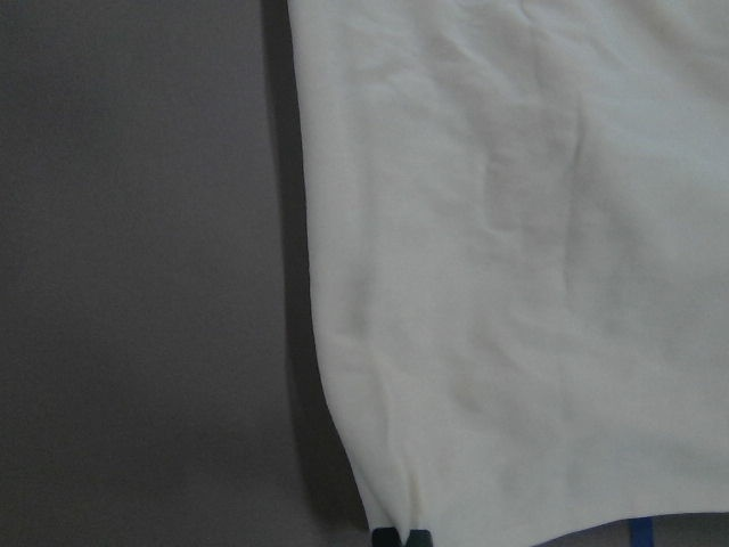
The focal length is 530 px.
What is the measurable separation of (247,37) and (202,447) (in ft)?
0.452

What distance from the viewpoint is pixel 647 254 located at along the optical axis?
0.201 meters

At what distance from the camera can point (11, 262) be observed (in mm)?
158

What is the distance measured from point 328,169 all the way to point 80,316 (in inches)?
3.57

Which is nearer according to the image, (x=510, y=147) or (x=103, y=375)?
(x=103, y=375)

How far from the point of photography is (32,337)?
0.514 feet

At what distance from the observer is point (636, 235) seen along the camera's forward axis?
201mm

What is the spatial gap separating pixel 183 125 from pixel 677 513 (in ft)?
0.740

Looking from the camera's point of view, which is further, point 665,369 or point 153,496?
point 665,369

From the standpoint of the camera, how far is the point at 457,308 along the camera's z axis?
189mm

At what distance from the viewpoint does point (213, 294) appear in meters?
0.170

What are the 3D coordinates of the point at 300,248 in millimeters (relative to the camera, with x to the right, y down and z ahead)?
(-22, -9, 179)

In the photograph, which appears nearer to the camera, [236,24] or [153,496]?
[153,496]

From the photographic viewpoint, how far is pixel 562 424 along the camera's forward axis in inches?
7.31

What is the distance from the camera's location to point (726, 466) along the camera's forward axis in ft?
0.662

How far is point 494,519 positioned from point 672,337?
98 mm

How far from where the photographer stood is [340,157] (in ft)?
0.597

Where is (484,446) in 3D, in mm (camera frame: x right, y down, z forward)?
(41, 58, 181)

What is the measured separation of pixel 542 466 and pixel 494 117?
127 millimetres

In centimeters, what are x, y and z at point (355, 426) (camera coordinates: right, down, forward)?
(-0.3, 4.6, 16.1)

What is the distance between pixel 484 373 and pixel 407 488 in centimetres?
4.9
